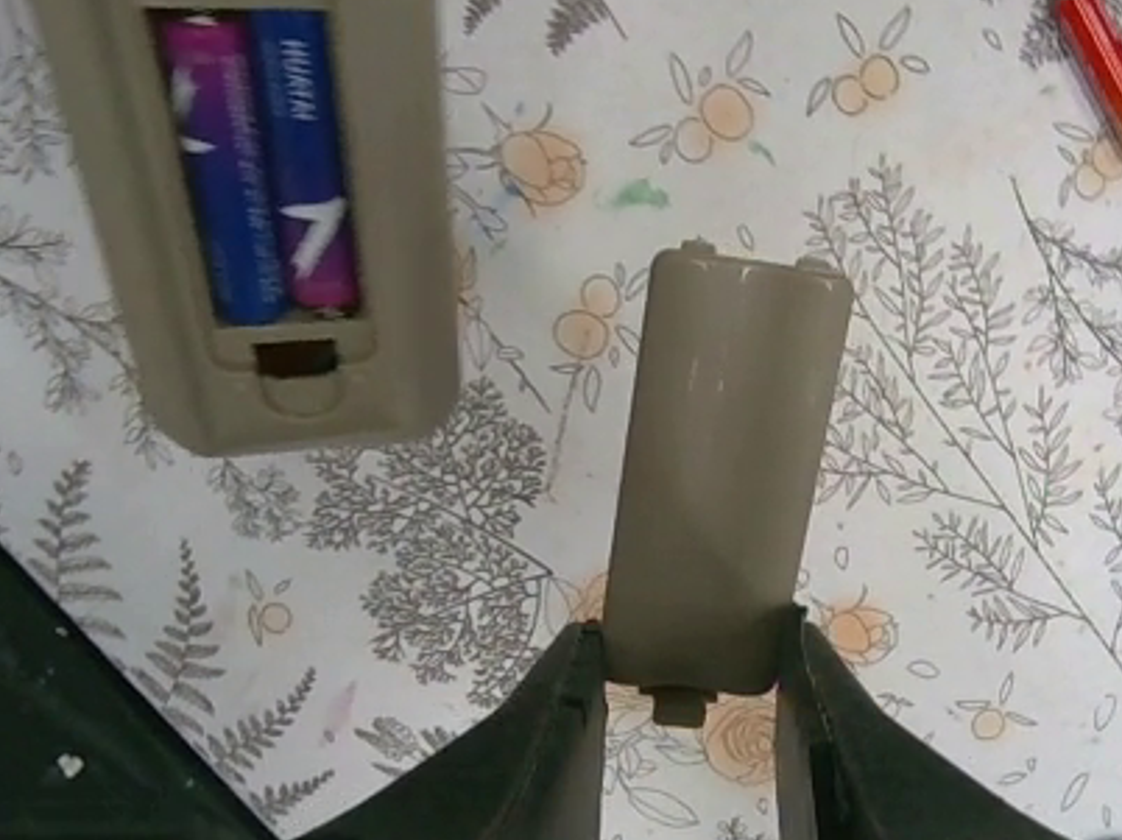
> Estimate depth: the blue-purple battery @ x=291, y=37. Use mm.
135
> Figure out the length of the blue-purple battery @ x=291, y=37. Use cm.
4.1
